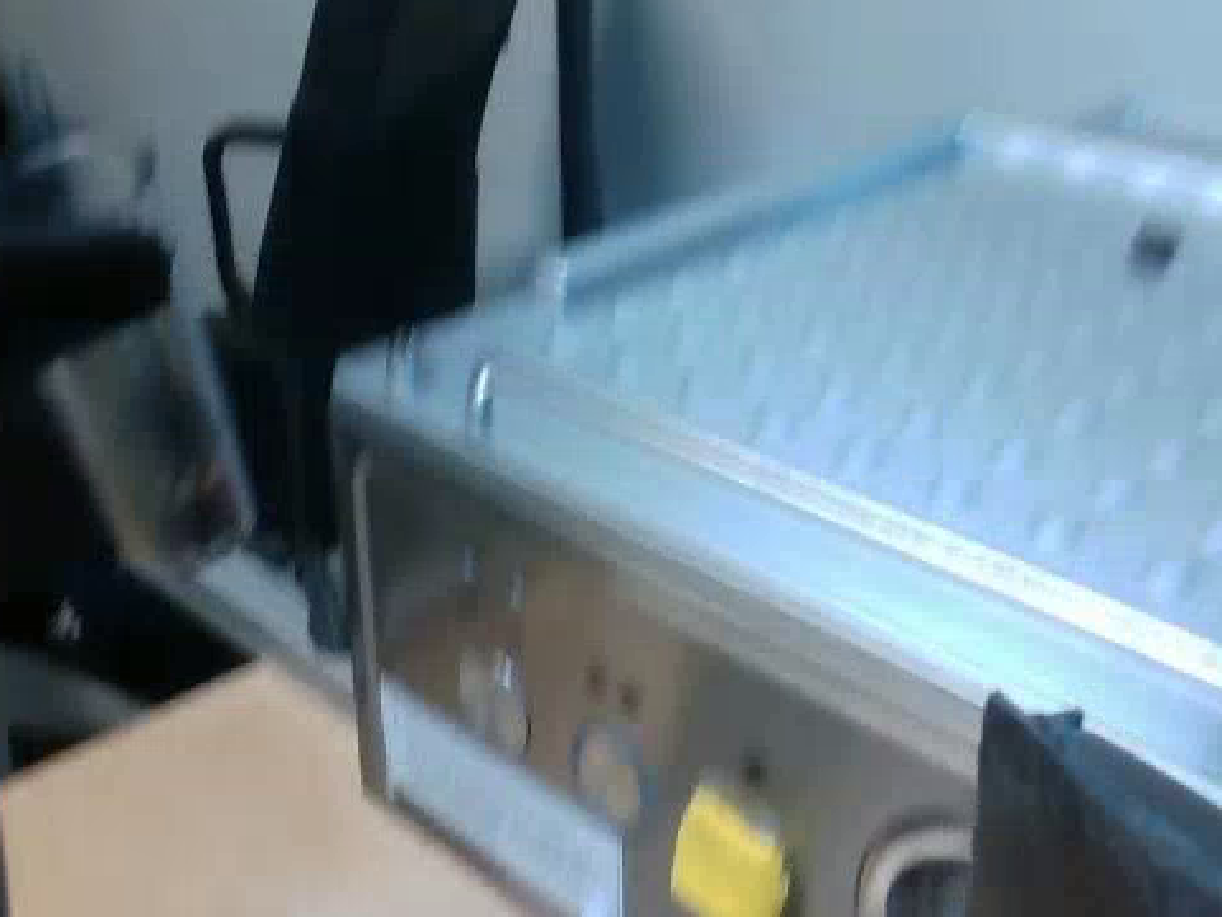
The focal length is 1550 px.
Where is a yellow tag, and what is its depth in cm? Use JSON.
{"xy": [732, 862], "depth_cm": 24.0}
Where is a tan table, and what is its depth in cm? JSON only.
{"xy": [229, 887], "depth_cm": 64.2}
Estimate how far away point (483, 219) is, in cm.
177.4
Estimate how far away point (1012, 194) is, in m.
0.376
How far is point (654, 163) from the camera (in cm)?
155.4
